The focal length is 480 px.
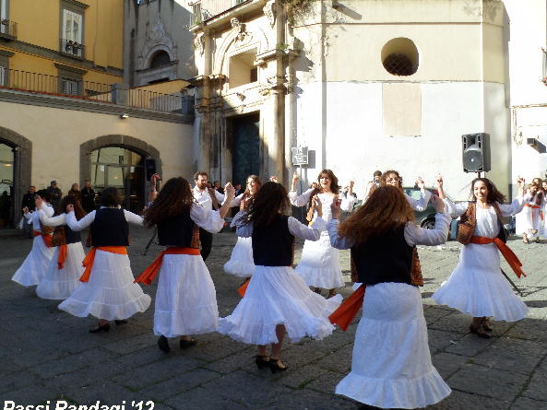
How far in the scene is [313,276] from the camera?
6.96 meters

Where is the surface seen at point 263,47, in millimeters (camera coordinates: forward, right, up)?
(18544, -388, 6026)

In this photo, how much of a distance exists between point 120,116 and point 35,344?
16.1m

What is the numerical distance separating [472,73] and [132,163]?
46.6 feet

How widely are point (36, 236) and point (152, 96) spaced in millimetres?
15517

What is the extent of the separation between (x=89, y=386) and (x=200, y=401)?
40.2 inches

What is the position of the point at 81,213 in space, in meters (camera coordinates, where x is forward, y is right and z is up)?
(6.67, -2.64, -0.11)

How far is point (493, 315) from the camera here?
4.92 meters

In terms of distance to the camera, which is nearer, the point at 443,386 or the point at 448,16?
the point at 443,386

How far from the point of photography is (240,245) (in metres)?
8.18

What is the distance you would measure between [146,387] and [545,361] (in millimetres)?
3474

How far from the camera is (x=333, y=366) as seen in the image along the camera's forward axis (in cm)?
427

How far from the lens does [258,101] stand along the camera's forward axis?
748 inches

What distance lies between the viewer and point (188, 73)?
24.6 meters

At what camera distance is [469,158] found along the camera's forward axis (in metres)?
9.22

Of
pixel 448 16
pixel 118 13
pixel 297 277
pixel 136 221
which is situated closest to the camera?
pixel 297 277

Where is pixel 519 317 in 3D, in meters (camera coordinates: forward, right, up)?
(4.95, 2.52, -1.15)

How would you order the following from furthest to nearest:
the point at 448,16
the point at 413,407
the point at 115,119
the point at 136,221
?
the point at 115,119 → the point at 448,16 → the point at 136,221 → the point at 413,407

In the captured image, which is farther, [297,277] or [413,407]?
[297,277]

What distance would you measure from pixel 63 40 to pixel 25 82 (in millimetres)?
3848

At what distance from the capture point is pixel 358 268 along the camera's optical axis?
3.51 m

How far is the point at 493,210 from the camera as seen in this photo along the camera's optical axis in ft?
17.4

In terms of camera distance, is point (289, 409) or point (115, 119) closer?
point (289, 409)
